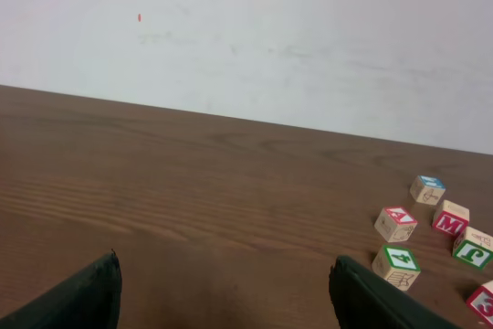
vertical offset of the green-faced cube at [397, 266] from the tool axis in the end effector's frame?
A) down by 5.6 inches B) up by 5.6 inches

A)

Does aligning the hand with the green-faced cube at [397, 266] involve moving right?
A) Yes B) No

A)

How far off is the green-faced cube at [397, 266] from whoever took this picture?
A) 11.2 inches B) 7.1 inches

A)

